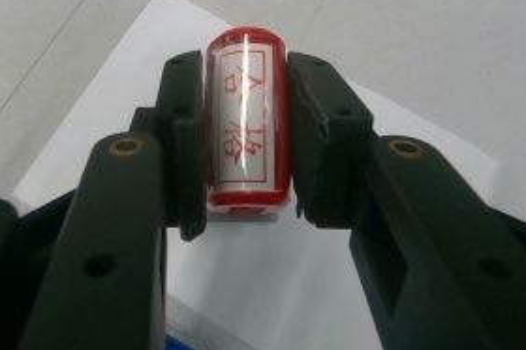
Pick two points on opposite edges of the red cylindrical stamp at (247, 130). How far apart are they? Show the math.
True span: about 4.9 cm
Opposite edges: (247, 27), (247, 213)
Span in the image = 213 - 27 = 186 px
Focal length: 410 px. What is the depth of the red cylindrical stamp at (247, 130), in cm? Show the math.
Depth = focal length * true span / span in the image = 410 * 4.9 / 186 = 10.8 cm
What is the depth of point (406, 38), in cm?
17.1
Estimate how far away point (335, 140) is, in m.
0.082
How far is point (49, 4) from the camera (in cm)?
17.5
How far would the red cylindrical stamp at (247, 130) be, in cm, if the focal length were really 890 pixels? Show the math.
Depth = focal length * true span / span in the image = 890 * 4.9 / 186 = 23.4 cm
